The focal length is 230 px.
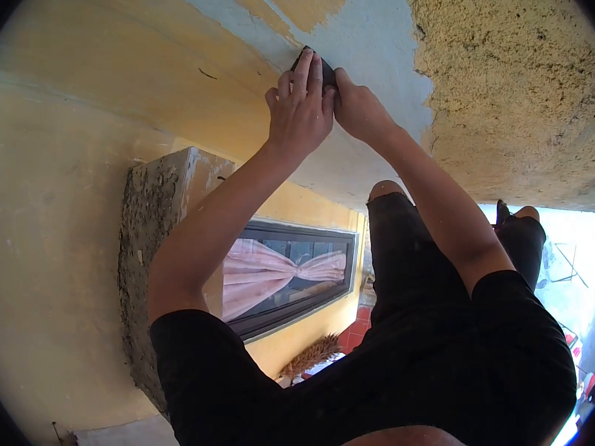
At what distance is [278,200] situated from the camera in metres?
1.070

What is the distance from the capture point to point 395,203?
53.2cm

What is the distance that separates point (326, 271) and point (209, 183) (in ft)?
5.476

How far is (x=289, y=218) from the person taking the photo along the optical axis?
119.9 centimetres

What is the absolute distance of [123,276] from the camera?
0.468 metres

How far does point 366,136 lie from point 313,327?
4.849 ft

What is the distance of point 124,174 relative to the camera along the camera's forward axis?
462 mm

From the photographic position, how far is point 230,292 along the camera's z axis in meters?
1.024

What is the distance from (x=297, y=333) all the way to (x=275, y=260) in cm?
48.5

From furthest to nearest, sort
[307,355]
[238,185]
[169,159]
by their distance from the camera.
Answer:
[307,355] > [169,159] > [238,185]

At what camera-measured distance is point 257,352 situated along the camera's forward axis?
964 mm

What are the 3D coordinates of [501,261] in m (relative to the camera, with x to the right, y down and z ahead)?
(0.267, 0.053, 0.206)

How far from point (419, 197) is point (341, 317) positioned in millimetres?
1841

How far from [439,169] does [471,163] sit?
0.460 metres

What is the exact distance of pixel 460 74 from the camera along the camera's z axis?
229 mm

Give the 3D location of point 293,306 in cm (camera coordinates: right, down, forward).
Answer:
(-2.9, 53.8, 141.3)

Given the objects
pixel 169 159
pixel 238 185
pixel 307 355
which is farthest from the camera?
pixel 307 355

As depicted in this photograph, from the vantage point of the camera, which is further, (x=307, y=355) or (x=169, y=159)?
(x=307, y=355)

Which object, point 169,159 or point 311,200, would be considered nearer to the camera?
point 169,159

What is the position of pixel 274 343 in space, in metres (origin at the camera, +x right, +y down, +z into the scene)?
(-0.122, 0.642, 1.097)

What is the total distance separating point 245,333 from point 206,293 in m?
0.702

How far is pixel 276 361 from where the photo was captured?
1096mm
